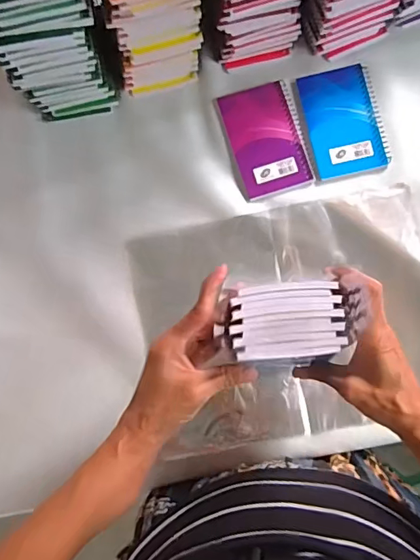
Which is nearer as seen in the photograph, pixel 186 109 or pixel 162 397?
pixel 162 397

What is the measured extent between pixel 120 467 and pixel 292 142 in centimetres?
39.8

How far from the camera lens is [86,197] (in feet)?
1.850

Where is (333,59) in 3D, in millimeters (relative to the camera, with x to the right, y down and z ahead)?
(154, -273, 567)

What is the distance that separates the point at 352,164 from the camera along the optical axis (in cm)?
54.6

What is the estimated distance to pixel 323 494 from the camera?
38.1 cm

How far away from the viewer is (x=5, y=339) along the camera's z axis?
55.4 cm

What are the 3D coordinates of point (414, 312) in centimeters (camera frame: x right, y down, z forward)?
(22.9, 3.6, 51.2)

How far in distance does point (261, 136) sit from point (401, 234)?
7.93 inches

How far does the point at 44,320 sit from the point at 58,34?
0.992ft

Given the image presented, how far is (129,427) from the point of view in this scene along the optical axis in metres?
0.384

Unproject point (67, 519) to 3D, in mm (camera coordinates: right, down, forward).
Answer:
(-106, 178, 359)

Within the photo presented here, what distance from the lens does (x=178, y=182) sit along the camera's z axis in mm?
565

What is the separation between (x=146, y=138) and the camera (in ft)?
1.887

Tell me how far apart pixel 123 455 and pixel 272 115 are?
410mm

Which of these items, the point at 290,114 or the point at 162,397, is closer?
the point at 162,397

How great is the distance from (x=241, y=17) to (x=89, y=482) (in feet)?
1.513

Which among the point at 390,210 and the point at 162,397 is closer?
the point at 162,397

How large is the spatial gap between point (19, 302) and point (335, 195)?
0.386 metres

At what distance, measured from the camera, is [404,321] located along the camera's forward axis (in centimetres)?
51.1

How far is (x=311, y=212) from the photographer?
0.537 m
